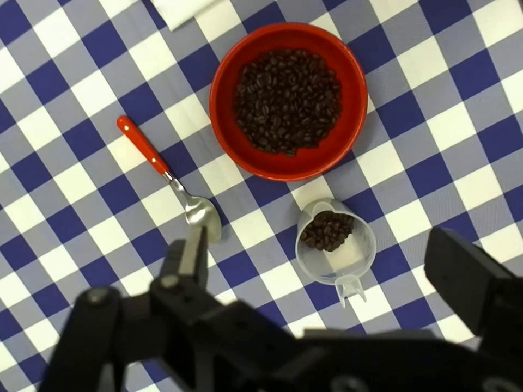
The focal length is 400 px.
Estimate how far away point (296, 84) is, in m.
0.447
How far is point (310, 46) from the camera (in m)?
0.430
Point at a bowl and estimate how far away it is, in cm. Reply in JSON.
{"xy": [281, 36], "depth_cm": 41.5}
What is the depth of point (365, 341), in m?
0.097
